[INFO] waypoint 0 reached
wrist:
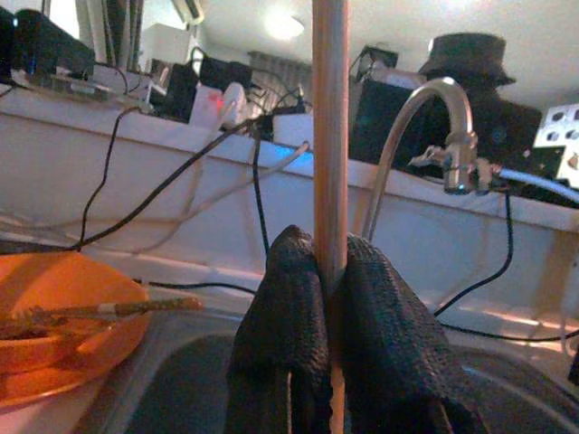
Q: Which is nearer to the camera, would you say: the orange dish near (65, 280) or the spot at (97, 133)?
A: orange dish near (65, 280)
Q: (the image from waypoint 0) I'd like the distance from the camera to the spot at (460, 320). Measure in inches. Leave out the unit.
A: 22.9
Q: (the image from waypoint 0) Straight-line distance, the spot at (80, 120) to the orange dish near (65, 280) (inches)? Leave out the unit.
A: 8.1
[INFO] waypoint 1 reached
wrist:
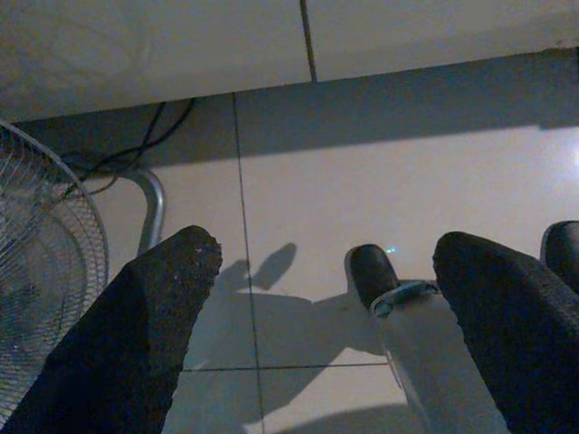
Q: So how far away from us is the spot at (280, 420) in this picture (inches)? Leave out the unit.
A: 24.6
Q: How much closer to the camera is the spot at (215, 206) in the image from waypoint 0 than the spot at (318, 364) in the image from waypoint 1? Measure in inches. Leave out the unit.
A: 4.2
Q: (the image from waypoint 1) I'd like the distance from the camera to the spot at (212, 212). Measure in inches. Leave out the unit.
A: 25.4
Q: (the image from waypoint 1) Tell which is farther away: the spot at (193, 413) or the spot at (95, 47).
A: spot at (193, 413)
